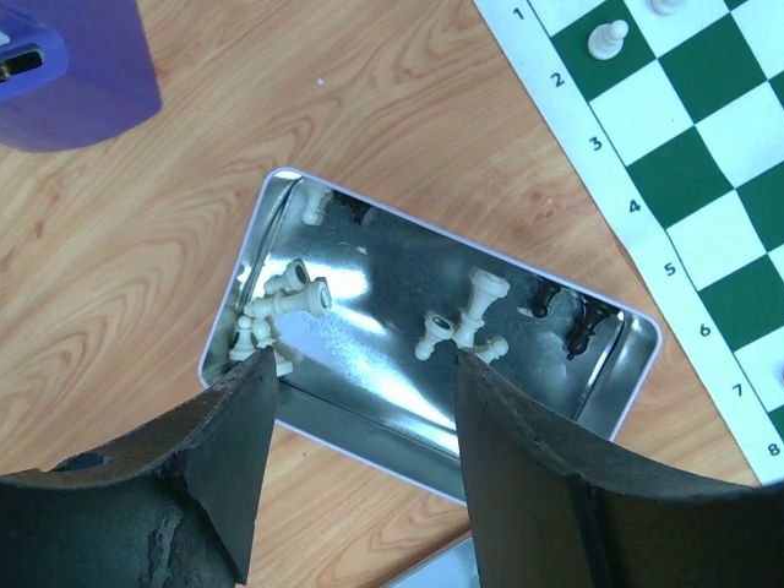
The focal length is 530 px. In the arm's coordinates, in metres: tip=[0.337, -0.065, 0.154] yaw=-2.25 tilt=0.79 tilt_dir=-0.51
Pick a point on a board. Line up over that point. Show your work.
Board: pixel (716, 128)
Spot straight below the gripper: (407, 303)
Error right in the image ≈ 0.148 m
Error up in the image ≈ 0.091 m
Image right, in the arm's axes = (cos(yaw), sin(yaw)) = (cos(-2.25), sin(-2.25)) = (-0.628, -0.778)
Image up, in the arm's axes = (-sin(yaw), cos(yaw)) = (0.778, -0.628)
Move = error right * image right + error up * image up = 0.148 * (-0.628, -0.778) + 0.091 * (0.778, -0.628) = (-0.022, -0.172) m
Target = tip + move = (0.337, -0.065) + (-0.022, -0.172) = (0.315, -0.237) m
Length of the move = sqrt((-0.022)^2 + (-0.172)^2) = 0.173 m
Lined up already (within 0.02 m)? 0.173 >= 0.02, so no
